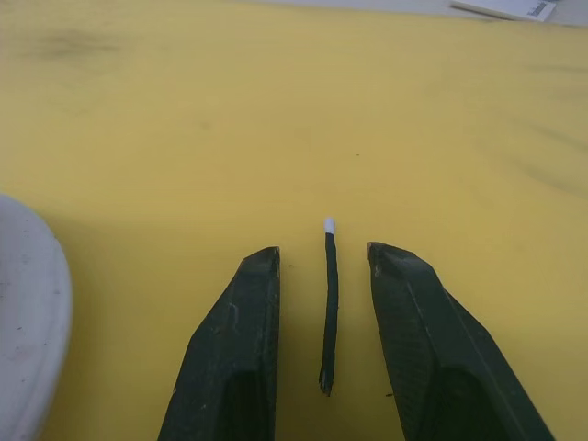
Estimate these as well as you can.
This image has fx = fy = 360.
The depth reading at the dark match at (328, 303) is 4 inches.
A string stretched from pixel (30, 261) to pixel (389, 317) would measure 3 inches.
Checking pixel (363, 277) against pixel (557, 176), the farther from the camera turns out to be pixel (557, 176).
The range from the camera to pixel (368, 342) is 4 inches.
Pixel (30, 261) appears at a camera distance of 3 inches.
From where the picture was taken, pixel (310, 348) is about 3 inches away.
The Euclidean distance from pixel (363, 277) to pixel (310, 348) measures 1 inch.
